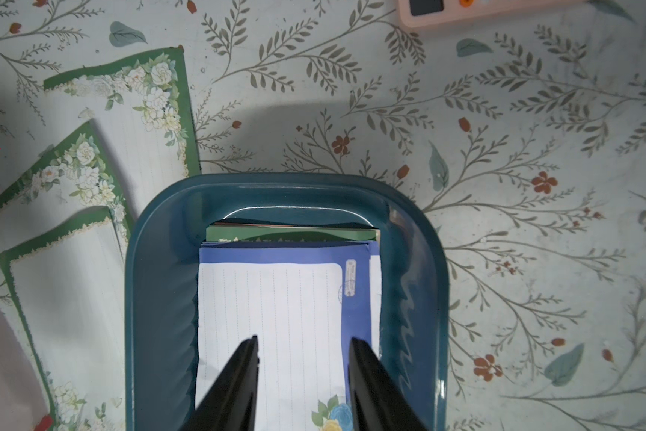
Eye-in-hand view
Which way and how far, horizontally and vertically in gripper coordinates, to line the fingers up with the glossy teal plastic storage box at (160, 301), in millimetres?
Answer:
87 left, then 24 down
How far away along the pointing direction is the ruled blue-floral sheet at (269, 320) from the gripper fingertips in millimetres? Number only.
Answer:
64
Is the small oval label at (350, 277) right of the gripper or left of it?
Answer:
right
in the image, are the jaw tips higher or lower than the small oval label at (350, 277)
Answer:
Lower
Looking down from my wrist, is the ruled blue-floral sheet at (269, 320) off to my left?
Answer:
Yes
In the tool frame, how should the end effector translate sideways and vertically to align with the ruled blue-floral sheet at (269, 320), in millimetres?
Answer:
27 left, then 56 down
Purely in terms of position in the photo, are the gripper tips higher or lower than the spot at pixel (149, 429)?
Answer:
Higher
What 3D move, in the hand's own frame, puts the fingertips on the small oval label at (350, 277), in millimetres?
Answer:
29 right, then 28 down, then 74 forward
